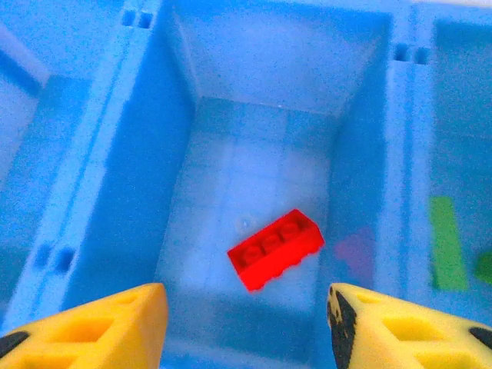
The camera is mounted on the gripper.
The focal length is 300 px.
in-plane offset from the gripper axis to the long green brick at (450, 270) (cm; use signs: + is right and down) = (14, 7)
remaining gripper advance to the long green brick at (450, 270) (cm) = 9
